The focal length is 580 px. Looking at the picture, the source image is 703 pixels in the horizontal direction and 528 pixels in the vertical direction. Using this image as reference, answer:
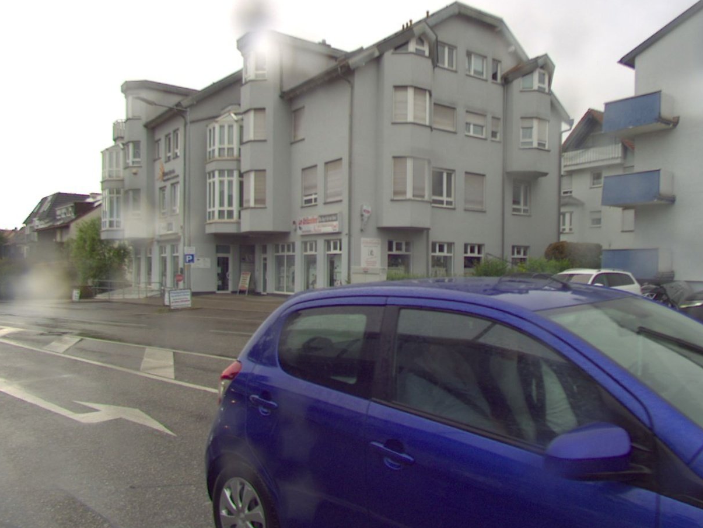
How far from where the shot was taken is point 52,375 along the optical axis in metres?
8.78

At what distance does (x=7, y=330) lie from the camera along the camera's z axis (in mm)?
16821

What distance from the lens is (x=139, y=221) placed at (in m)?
34.6

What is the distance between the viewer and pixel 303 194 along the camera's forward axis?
26.9 meters

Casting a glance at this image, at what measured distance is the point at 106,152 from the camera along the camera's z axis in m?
36.5

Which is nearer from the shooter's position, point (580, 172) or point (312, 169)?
point (312, 169)

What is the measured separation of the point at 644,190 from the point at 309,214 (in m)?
13.6

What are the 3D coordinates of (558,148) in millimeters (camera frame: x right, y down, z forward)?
(11127, -6009, 30858)

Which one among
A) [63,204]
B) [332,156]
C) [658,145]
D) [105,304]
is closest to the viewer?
[658,145]

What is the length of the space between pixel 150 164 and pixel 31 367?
2699cm

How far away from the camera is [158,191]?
34.2 metres

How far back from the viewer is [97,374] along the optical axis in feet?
29.4

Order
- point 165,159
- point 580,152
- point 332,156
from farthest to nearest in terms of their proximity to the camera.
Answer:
point 580,152, point 165,159, point 332,156

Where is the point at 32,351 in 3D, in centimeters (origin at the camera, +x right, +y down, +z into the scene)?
(-629, 168, 1176)

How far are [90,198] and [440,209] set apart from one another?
195ft

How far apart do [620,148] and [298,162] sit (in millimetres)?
23198

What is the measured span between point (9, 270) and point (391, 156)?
31.8 m

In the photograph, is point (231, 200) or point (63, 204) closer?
point (231, 200)

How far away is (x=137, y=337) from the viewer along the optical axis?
14294 mm

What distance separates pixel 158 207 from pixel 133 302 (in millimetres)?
6185

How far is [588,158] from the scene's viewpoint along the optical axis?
39860 millimetres

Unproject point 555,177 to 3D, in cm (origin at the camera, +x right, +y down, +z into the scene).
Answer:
(1093, -451, 3072)

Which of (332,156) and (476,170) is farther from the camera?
(476,170)
